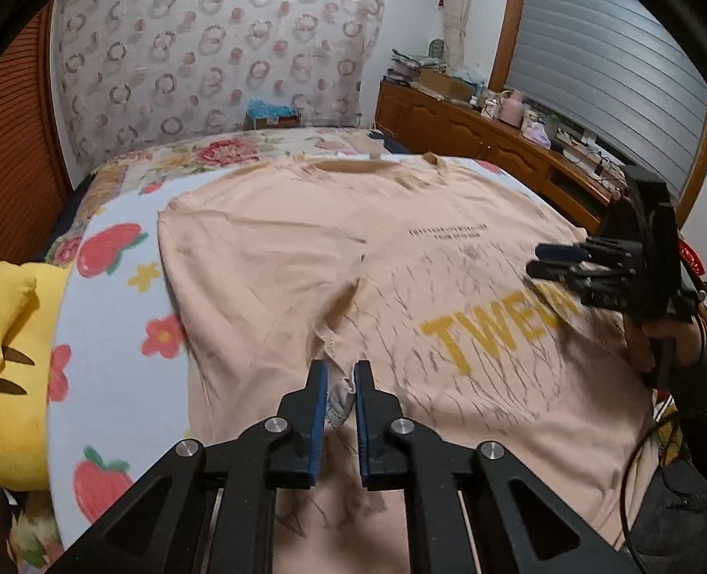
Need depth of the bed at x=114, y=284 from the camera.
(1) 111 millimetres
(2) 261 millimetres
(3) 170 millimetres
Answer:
3
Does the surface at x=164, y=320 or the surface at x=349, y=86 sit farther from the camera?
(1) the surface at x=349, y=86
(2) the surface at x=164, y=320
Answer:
1
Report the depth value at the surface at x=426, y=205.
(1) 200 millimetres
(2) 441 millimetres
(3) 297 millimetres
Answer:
3
